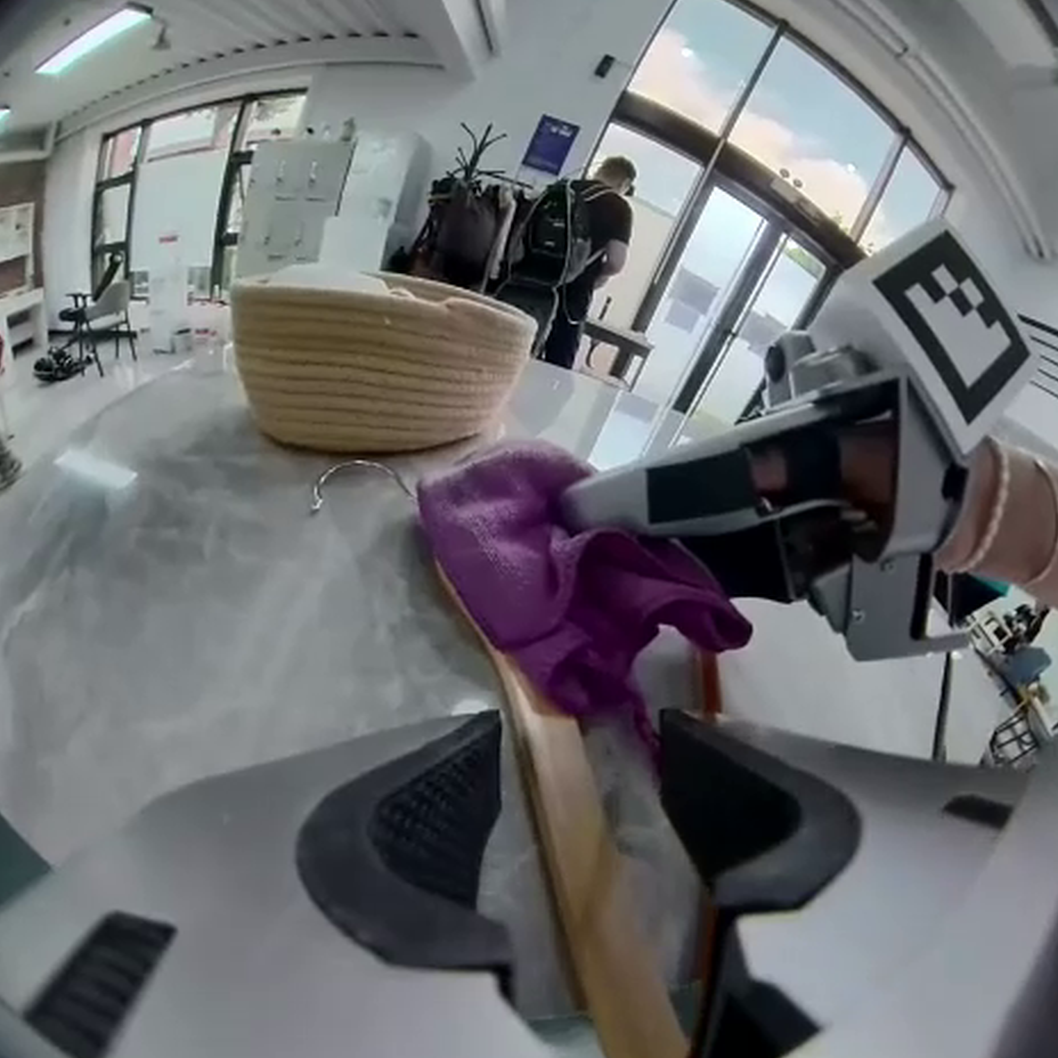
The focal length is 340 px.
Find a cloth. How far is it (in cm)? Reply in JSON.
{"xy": [571, 603], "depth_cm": 12.1}
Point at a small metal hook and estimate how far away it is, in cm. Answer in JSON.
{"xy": [334, 470], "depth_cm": 17.3}
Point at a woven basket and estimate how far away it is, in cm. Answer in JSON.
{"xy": [338, 368], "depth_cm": 15.2}
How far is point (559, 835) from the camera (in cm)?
8.5
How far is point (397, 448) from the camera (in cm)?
20.1
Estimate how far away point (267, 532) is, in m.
0.128
